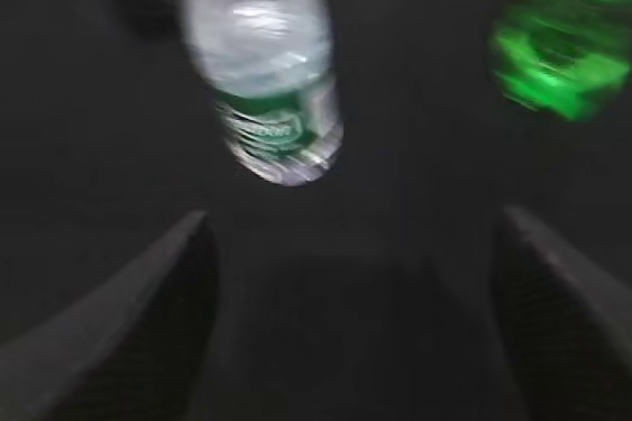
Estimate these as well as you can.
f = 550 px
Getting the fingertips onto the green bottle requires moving 107 mm to the right, 18 mm up and 163 mm forward.
